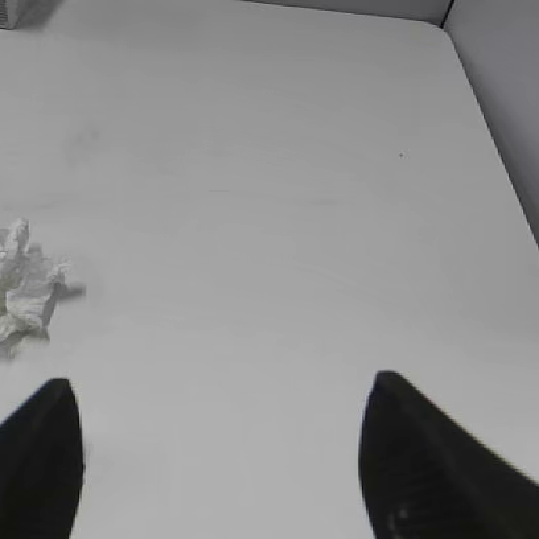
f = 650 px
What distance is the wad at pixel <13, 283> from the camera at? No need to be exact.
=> Approximately 371 millimetres.
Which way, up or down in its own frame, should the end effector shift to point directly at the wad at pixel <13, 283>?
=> Move down.
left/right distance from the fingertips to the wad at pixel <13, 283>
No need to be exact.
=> 117 millimetres left, roughly.
